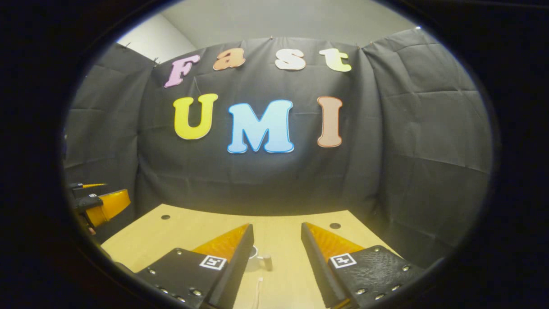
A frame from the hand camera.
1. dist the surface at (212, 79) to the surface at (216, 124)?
Somewhere around 340mm.
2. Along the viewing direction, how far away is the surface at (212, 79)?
Around 728mm.
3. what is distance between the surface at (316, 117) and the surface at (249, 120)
Looks like 337mm.
